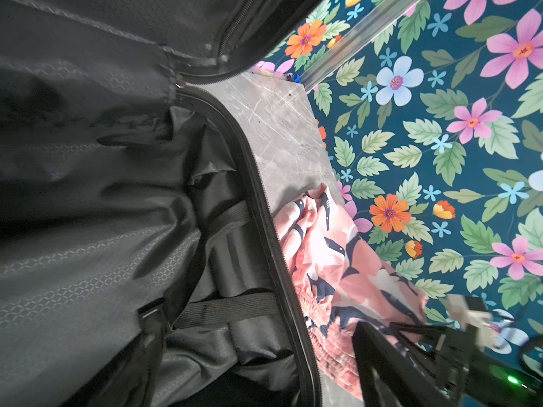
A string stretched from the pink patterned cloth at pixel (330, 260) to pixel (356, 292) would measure 0.069 metres.
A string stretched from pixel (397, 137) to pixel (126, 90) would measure 0.522 metres.
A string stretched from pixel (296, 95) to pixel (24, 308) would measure 0.541 metres.
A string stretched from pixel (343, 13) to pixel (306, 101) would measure 0.168 metres.
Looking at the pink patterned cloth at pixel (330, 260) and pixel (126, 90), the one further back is the pink patterned cloth at pixel (330, 260).
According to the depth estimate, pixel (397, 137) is 0.513 metres from the camera.
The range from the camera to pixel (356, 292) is 0.399 metres.
